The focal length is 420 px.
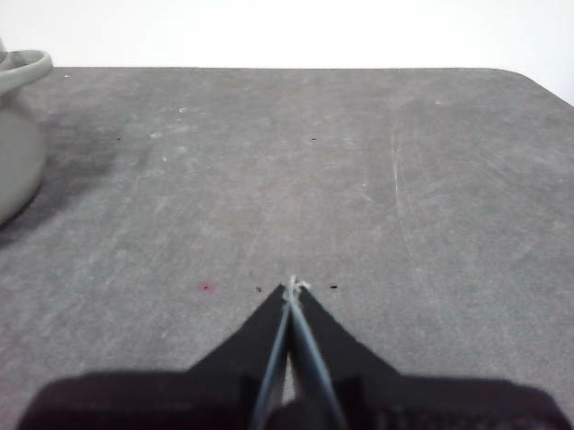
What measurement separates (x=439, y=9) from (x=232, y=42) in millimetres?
338

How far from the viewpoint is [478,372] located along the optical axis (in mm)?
238

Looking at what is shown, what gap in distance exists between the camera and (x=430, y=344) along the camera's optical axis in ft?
0.828

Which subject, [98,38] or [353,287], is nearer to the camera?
[353,287]

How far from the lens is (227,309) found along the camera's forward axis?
0.274 m

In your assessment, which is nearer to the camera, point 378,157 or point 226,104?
point 378,157

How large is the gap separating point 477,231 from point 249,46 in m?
0.514

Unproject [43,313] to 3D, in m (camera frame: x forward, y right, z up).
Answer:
(0.270, -0.154, -0.063)

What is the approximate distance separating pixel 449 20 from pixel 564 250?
493 mm

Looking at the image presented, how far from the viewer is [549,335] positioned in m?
0.258

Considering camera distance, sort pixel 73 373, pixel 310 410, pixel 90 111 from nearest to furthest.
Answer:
1. pixel 310 410
2. pixel 73 373
3. pixel 90 111

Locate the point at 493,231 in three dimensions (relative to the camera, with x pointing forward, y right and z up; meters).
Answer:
(0.344, 0.171, -0.013)

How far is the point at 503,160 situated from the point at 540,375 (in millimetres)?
271

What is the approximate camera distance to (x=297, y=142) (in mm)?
479

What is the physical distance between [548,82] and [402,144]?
1.441ft

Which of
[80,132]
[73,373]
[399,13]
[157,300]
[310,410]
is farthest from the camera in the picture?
[399,13]

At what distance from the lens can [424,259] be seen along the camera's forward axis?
1.035ft

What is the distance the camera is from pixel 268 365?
83 millimetres

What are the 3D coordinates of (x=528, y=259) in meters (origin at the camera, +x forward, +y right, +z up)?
(0.315, 0.182, -0.034)

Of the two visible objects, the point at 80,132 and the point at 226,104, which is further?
the point at 226,104

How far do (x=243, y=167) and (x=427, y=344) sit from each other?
254mm

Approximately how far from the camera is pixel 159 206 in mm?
370

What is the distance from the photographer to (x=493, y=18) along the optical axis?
671mm
